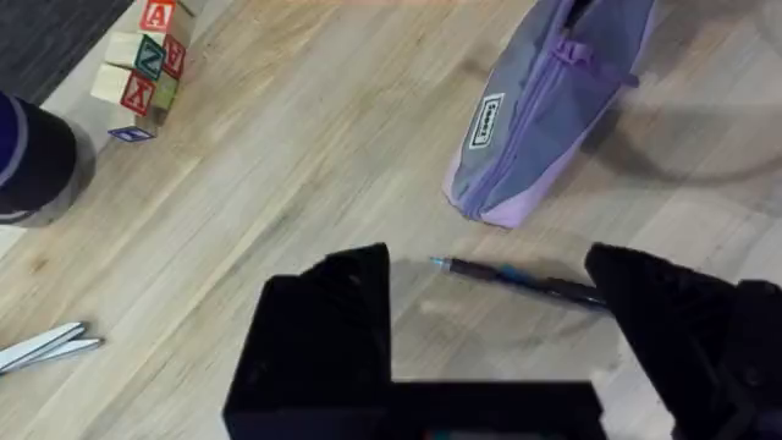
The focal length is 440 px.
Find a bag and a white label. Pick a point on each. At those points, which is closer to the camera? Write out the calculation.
Bag: pixel (560, 75), depth ≈ 26.3 cm
White label: pixel (493, 102), depth ≈ 30.4 cm
Depths: 26.3 < 30.4
Closer: bag
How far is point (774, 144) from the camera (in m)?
0.33
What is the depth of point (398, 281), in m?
0.36
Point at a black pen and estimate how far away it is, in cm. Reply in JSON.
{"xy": [560, 289], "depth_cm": 33.4}
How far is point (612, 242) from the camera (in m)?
0.34
